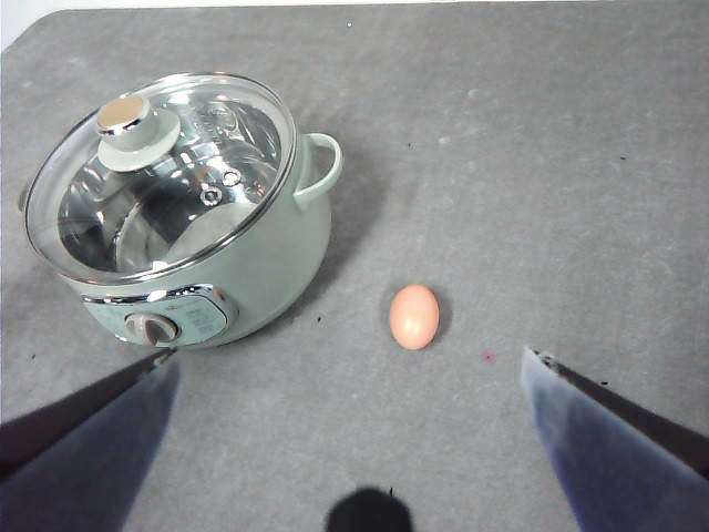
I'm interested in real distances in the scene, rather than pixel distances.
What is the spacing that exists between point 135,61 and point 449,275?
24.93 inches

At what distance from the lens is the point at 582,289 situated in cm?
43.9

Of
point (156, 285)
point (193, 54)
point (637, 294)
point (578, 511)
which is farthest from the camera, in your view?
point (193, 54)

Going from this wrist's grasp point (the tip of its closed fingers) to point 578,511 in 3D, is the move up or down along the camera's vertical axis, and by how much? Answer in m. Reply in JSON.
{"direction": "down", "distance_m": 0.028}

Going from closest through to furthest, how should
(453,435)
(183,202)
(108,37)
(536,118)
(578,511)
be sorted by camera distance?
(578,511)
(453,435)
(183,202)
(536,118)
(108,37)

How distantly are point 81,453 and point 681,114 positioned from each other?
611mm

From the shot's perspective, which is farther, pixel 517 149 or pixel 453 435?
pixel 517 149

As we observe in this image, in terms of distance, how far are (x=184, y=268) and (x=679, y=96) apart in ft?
1.751

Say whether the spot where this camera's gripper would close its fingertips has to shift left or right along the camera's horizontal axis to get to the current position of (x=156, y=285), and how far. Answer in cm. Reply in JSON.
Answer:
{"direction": "left", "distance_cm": 15.2}

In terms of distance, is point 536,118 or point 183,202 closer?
point 183,202

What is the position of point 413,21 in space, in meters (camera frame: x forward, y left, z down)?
(0.709, -0.071, -0.343)

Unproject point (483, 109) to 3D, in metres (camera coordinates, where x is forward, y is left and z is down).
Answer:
(0.586, -0.140, -0.182)

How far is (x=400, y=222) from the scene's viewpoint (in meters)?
0.519

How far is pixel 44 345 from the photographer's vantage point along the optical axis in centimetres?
51.7

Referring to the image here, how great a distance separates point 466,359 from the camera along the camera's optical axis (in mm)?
425

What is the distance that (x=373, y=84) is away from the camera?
25.49 inches

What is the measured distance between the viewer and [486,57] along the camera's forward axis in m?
0.635

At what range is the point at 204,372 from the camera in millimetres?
466

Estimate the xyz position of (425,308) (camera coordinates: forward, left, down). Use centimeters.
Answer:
(42.1, -5.3, 3.7)

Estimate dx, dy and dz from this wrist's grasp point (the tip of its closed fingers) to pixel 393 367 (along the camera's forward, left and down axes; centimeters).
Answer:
(30.1, -2.7, 6.4)

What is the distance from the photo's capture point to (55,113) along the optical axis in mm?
749

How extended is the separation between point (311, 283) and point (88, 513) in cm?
40.9

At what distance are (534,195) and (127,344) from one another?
17.06 inches

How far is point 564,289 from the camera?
0.443 m

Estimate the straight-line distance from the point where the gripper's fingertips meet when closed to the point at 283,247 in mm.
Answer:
290

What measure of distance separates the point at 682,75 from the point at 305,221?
1.497 ft

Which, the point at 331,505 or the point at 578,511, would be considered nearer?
the point at 578,511
